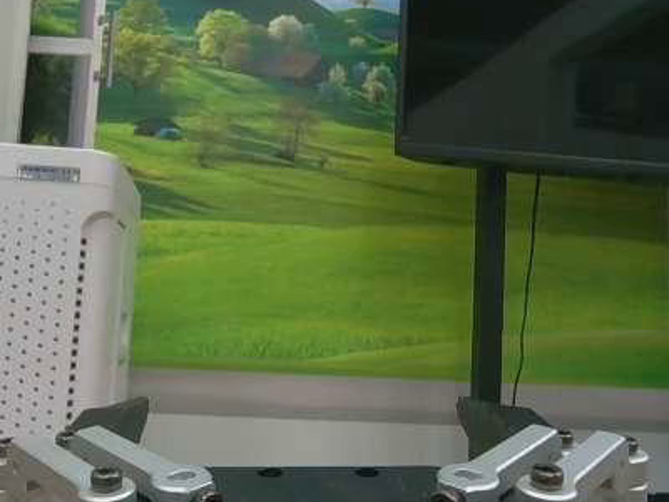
1. distance camera the spot at (597, 382)
Measure in m. No need to be exact. Leave out the unit.
1.4
2. i need the depth for the spot at (418, 35)
Measure in m. No need to be exact. Leave out the unit.
1.1
3. How long would a straight line from the spot at (418, 35) to the spot at (255, 276) be (m)? No need to be exact. Leave out the unit.
0.5
